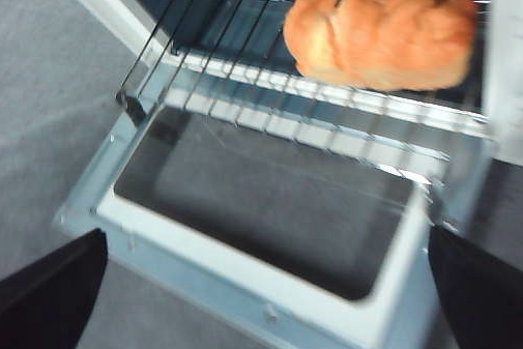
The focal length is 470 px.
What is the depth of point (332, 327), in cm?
26.9
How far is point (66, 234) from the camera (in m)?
0.417
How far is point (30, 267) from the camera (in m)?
0.099
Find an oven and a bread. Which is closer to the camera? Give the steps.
Oven: at (278, 196), depth: about 36.1 cm
Bread: at (405, 37), depth: about 23.4 cm
Depths: 23.4 < 36.1
Answer: bread
